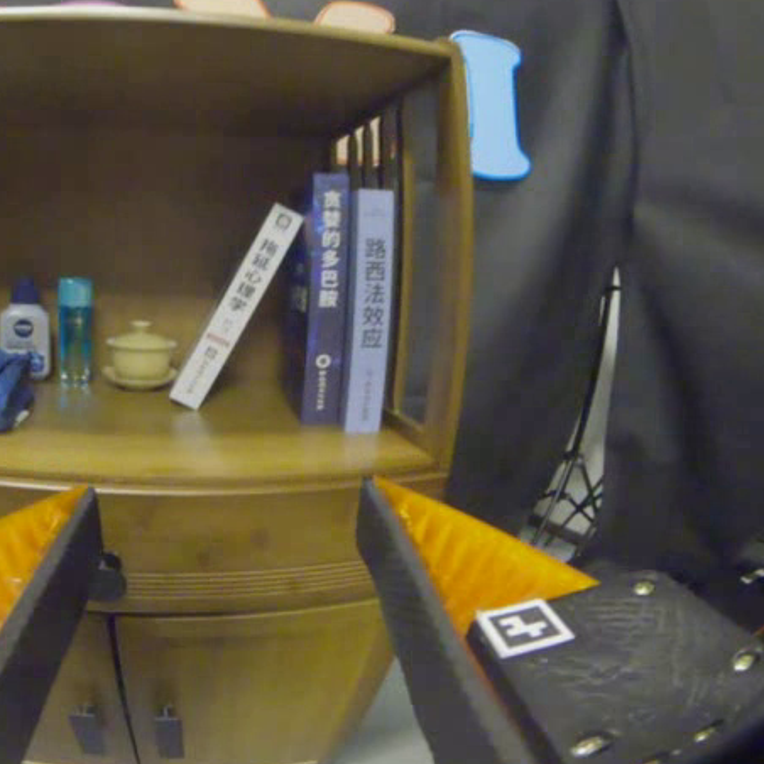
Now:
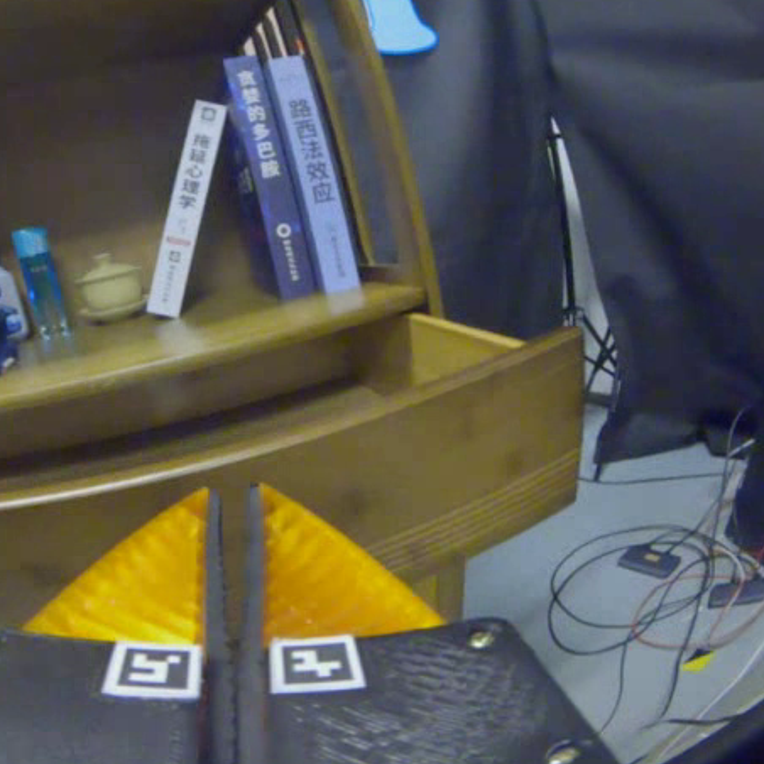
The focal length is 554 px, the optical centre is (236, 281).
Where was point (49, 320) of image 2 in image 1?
[72, 367]
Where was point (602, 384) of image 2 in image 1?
[578, 525]
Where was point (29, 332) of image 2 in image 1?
[50, 373]
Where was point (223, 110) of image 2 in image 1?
[299, 221]
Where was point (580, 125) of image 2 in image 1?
[641, 281]
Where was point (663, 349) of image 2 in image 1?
[646, 507]
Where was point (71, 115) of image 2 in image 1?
[150, 171]
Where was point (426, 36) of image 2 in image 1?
[521, 163]
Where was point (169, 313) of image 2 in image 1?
[191, 404]
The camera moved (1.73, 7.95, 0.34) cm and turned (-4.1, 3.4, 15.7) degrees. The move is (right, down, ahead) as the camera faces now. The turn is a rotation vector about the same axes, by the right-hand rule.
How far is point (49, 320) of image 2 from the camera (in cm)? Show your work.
Same point in image 1: (72, 367)
Lens distortion: too large to triangulate
Estimated depth ≈ 60.9 cm
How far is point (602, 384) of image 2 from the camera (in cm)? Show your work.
Same point in image 1: (578, 525)
Lens distortion: too large to triangulate
Estimated depth ≈ 111.6 cm
